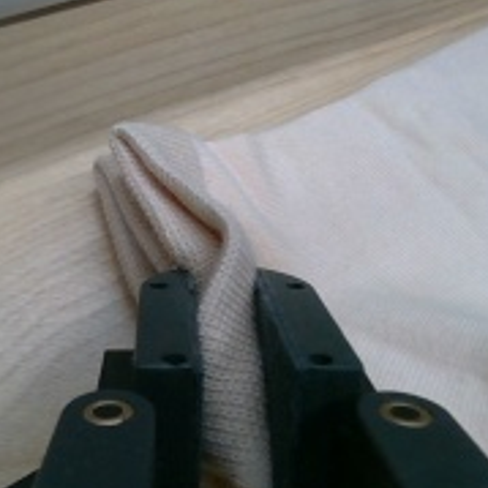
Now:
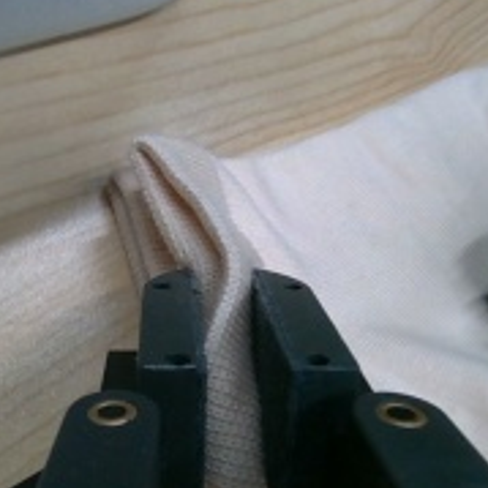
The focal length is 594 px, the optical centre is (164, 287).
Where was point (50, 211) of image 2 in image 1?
[327, 46]
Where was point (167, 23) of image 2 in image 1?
out of view
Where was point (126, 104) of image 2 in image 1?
out of view
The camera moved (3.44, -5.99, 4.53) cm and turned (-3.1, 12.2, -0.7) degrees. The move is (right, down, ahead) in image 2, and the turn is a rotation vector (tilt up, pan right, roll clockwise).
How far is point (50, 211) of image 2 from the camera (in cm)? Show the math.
Same point in image 1: (327, 46)
Lens distortion: small
Corrected for the turn = (327, 46) rotated by (3.1, -12.2, 0.7) degrees = (202, 18)
Disparity in y = 18 - 211 = -193 px
Pixels from centre = 18 - 287 = -269 px
Depth = (focal length · move down - pixels from centre · move ahead) / disparity = (594 · (-5.99) - (-269) · 4.53) / (-193) = (-3558.06 - (-1218.57)) / (-193) = -2339.49 / (-193) = 12.1 cm
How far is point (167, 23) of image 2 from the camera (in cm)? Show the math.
Same point in image 1: out of view, so can't triangulate
Depth ≈ 15.7 cm
